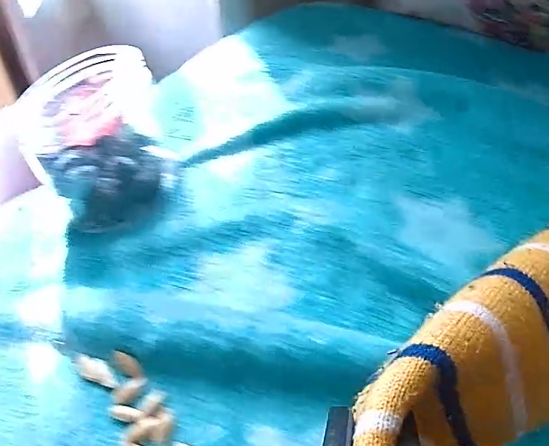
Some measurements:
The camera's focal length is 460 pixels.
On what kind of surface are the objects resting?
The objects are resting on a soft turquoise fabric with a pattern of pale stars.
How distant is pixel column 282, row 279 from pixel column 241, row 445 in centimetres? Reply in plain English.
Close to 7.8 cm.
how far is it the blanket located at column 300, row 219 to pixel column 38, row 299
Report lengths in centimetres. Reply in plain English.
That's roughly 15.6 cm.
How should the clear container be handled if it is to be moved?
It should be gripped gently around its sides and kept upright so that its contents do not spill.
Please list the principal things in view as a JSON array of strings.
["clear container with dark contents", "small pale tan pieces resembling nuts", "turquoise fabric with pale stars", "yellow knitted fabric with navy and white stripes"]
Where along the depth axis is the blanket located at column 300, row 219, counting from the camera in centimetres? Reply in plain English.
That's 23.2 cm.
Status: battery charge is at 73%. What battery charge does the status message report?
The status message reports a battery charge of 73%.
